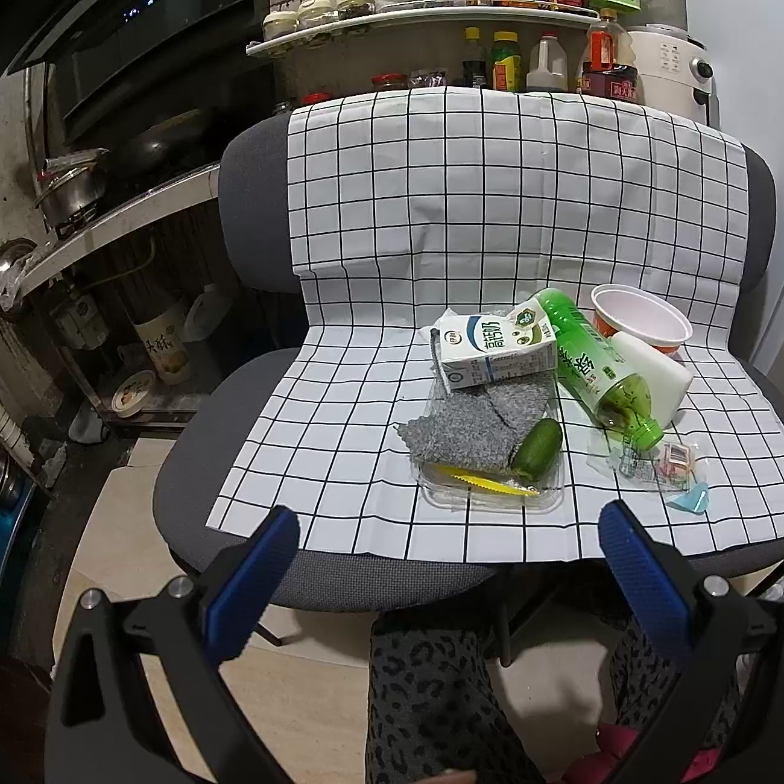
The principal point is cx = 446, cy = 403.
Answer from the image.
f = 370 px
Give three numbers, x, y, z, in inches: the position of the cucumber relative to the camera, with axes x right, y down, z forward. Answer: (3.0, 1.4, 12.1)
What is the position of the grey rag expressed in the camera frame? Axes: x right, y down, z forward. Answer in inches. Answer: (0.9, 0.6, 13.0)
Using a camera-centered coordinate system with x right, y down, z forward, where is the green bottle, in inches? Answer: (5.8, -1.5, 13.9)
